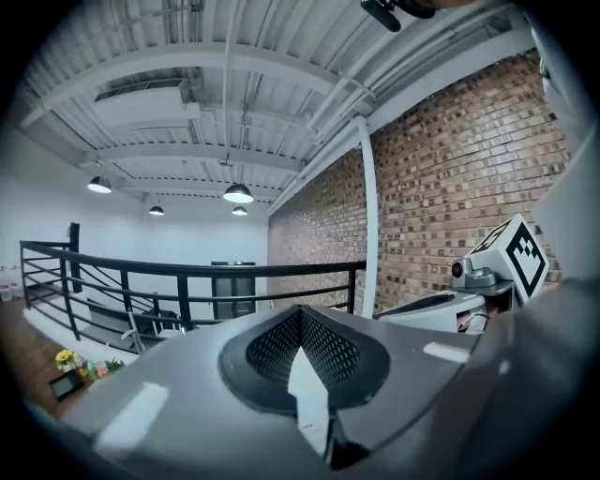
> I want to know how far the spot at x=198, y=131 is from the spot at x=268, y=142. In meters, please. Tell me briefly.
The 3D distance between the spot at x=198, y=131 and the spot at x=268, y=142 comes to 1.279 m.
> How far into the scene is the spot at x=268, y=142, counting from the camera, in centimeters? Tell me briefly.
The spot at x=268, y=142 has a depth from the camera of 233.3 cm.
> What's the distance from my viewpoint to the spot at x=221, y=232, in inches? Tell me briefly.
The range from the camera to the spot at x=221, y=232 is 210.4 in.
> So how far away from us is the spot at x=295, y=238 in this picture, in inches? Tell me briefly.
The depth of the spot at x=295, y=238 is 127.1 in.
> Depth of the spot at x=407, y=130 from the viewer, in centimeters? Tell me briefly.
Measured from the camera, the spot at x=407, y=130 is 89.4 cm away.
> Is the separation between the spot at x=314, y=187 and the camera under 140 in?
Yes.
